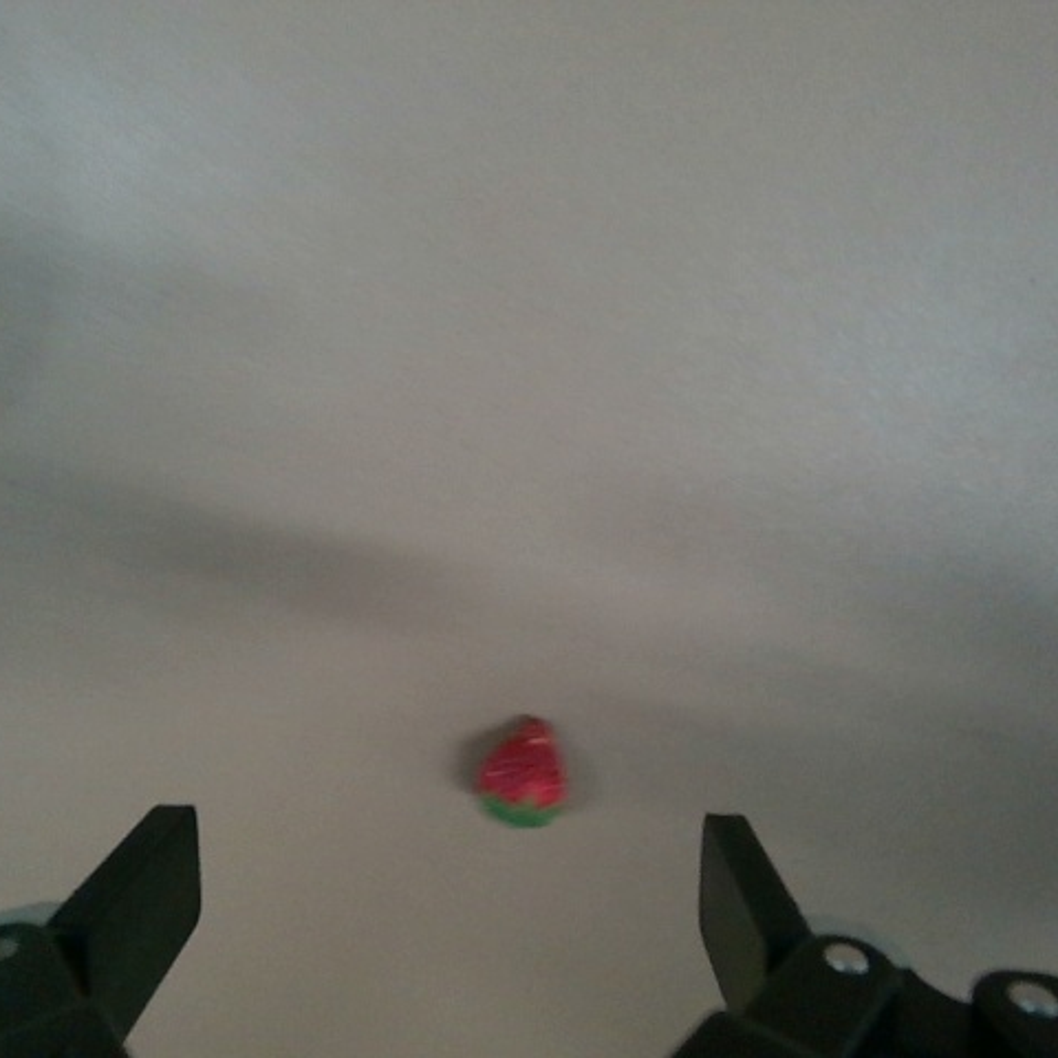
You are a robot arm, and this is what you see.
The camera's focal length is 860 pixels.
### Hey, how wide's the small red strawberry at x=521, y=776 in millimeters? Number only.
30

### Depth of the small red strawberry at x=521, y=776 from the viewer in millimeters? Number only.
294

